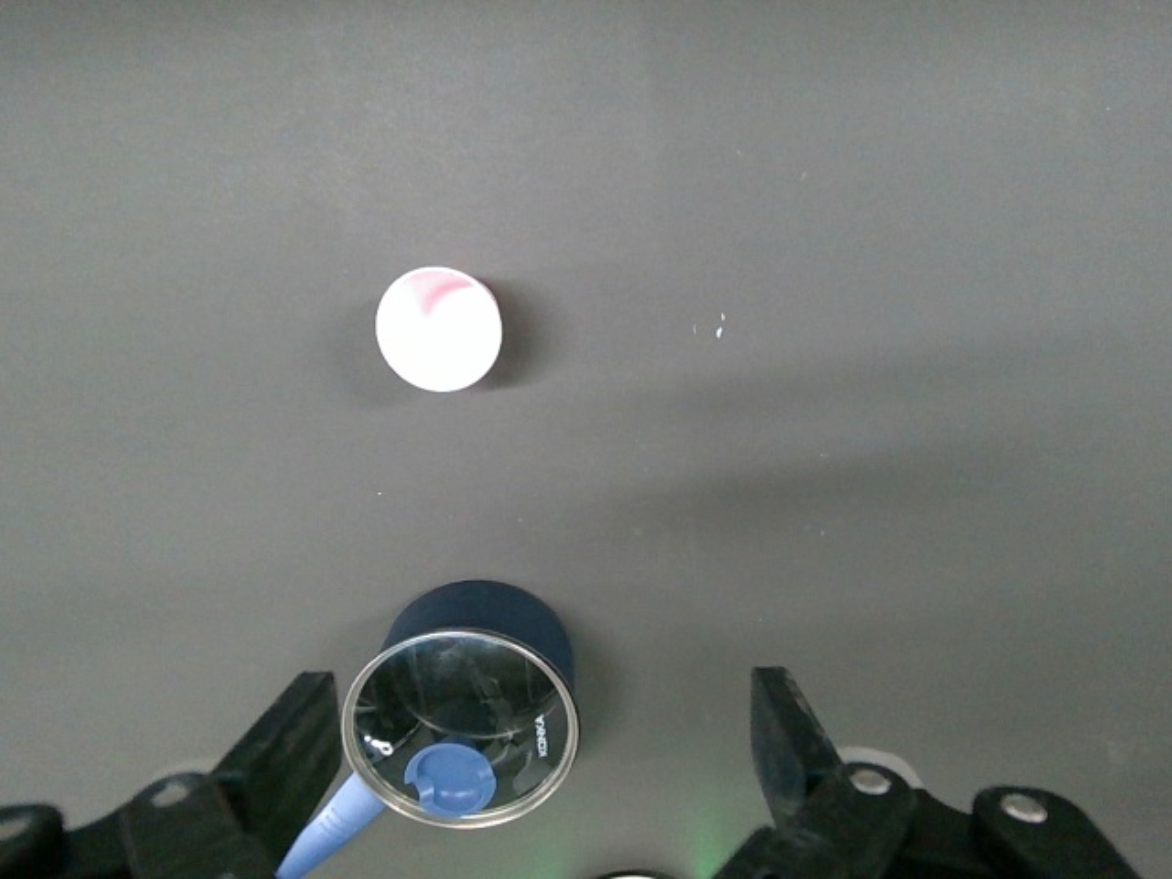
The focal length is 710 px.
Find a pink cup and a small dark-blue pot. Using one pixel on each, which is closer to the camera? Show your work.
Pink cup: at (438, 332), depth ~ 44.9 cm
Small dark-blue pot: at (480, 669), depth ~ 52.6 cm
Compare the depths: 44.9 < 52.6
Closer: pink cup
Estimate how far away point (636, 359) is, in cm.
51.9
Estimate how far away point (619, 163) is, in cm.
47.9
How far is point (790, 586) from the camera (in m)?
0.57
